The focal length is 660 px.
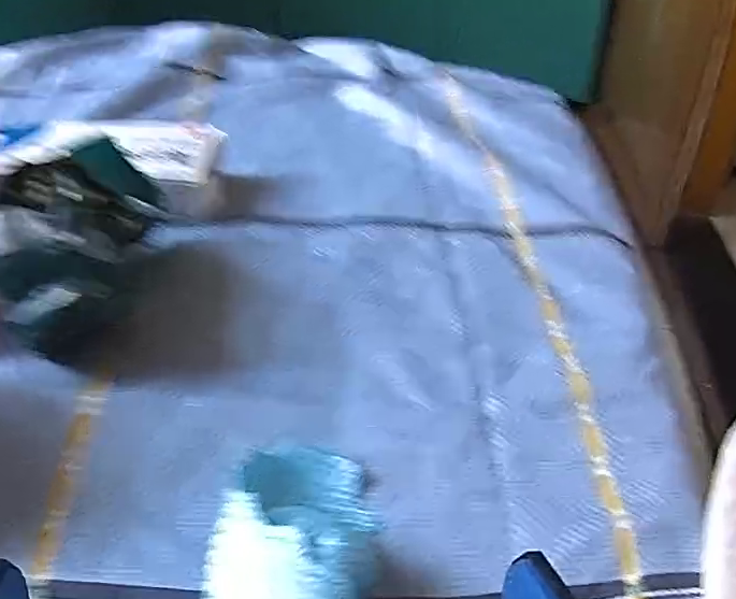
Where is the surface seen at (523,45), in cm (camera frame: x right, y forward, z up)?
(42.1, 162.2, 66.8)

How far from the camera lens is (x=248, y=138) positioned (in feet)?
1.09

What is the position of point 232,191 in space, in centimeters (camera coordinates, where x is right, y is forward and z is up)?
(-5.9, 28.8, 4.8)

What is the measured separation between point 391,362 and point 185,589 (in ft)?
0.33

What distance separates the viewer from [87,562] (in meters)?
0.15

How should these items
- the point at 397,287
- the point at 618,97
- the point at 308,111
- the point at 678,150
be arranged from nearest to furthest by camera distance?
the point at 397,287, the point at 308,111, the point at 678,150, the point at 618,97

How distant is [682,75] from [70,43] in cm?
111.7

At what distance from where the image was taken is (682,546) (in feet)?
0.56

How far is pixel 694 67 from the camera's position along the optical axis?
107.8 centimetres

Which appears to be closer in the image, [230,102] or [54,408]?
[54,408]

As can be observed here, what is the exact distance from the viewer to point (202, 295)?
23.1 cm

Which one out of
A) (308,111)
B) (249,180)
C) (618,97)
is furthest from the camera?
(618,97)

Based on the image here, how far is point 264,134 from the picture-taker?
1.106ft

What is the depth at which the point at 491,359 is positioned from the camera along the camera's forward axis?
8.71 inches

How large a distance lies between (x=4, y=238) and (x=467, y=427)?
0.491 feet

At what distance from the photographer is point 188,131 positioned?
0.914 ft

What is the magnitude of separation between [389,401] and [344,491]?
0.128 ft

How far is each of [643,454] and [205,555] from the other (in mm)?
137

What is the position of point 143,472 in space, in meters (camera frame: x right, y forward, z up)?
(-0.061, 0.170, -0.047)

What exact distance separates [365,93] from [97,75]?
176 millimetres

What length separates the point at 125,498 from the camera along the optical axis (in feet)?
0.54

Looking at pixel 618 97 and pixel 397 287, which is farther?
pixel 618 97

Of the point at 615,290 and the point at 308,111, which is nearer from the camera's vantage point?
the point at 615,290
